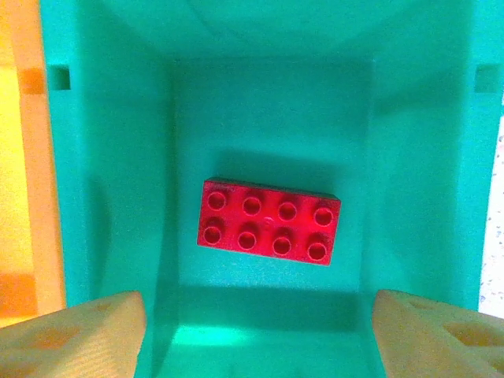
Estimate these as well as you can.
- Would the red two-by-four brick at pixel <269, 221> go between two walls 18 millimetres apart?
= no
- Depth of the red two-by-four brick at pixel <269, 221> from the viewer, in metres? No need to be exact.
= 0.14
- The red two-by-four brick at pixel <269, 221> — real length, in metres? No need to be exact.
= 0.06
